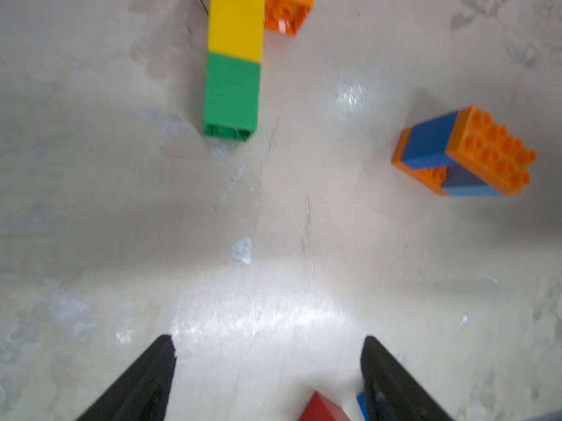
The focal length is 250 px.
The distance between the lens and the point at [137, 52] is 0.157 m.
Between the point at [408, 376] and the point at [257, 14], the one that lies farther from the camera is the point at [257, 14].
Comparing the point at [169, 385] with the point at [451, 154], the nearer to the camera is the point at [169, 385].
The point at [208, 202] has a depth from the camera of 0.171 m.
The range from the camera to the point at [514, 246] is 0.266 m.
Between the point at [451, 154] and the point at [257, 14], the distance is 0.152 m.
